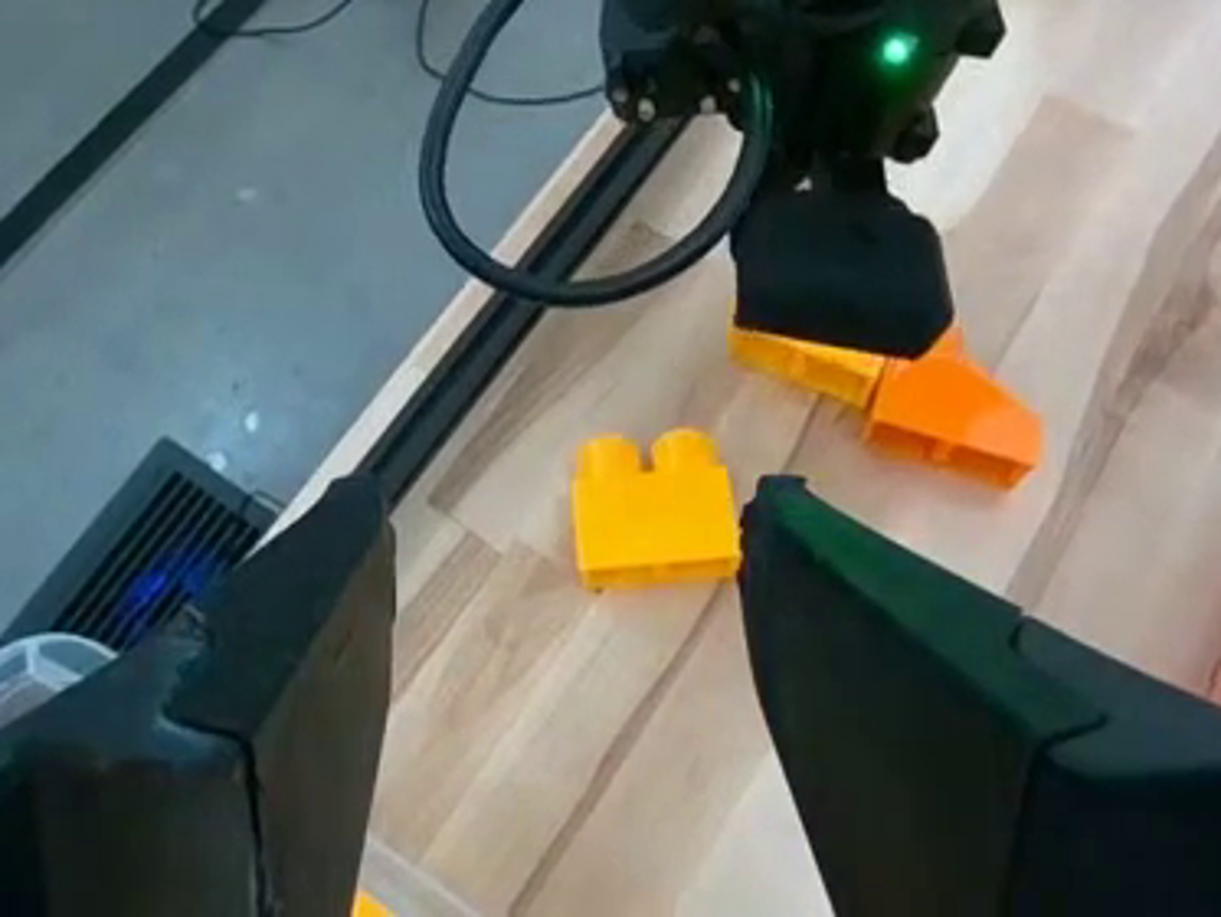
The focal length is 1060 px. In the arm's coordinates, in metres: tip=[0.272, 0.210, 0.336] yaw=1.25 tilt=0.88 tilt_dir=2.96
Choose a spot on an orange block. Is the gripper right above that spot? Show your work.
Orange block: at (950, 414)
Going straight down, the gripper lands at: (656, 830)
Gap right in the picture ≈ 0.131 m
Gap up in the picture ≈ 0.147 m
Picture right, in the arm's axes = (cos(yaw), sin(yaw)) = (cos(1.25), sin(1.25)) = (0.315, 0.949)
Picture up, in the arm's axes = (-sin(yaw), cos(yaw)) = (-0.949, 0.315)
Move = gap right × picture right + gap up × picture up = 0.131 × (0.315, 0.949) + 0.147 × (-0.949, 0.315) = (-0.098, 0.171) m
Goal = tip + move = (0.272, 0.210) + (-0.098, 0.171) = (0.174, 0.381) m
Length of the move = √((-0.098)² + 0.171²) = 0.197 m
Lined up (within 0.02 m)? 0.197 ≥ 0.02, so no
